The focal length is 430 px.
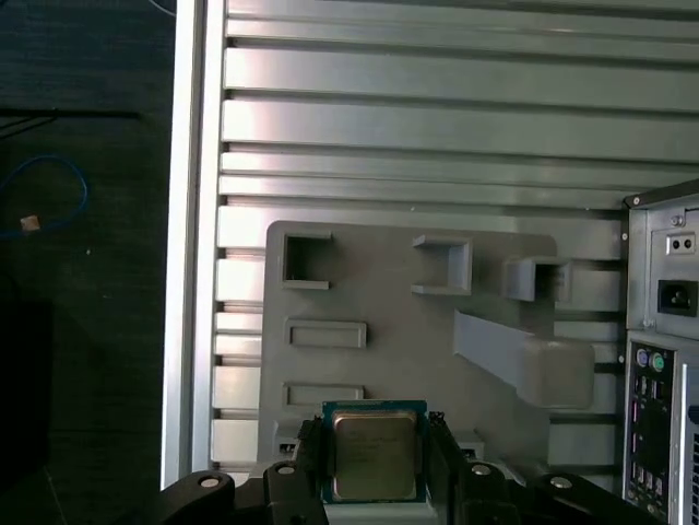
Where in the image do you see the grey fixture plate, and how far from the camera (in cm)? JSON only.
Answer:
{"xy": [382, 294], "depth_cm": 31.8}

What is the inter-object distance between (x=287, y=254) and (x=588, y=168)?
0.241m

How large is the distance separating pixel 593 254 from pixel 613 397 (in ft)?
0.368

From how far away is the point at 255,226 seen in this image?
12.68 inches

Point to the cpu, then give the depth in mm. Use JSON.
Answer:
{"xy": [376, 453], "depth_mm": 145}

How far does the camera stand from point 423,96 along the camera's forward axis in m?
0.328

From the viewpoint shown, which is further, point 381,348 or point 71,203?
point 71,203

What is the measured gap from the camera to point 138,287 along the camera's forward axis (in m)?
1.151

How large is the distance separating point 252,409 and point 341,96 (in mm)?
244

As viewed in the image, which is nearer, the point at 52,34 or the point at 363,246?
the point at 363,246

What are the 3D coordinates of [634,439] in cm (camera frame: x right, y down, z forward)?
(20.7, 12.5, 31.1)

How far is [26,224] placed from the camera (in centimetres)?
114.9

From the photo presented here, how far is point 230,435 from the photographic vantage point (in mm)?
320

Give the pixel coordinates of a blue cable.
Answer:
(49, 193)

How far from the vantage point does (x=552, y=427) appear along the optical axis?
33.0 cm

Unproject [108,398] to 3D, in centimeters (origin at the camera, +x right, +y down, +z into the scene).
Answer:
(-64.5, 34.9, 114.3)

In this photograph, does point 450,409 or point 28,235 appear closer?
point 450,409

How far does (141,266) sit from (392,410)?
1.160 meters

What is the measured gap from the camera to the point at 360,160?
32.6 cm

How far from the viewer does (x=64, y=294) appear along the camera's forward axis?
1.146 m
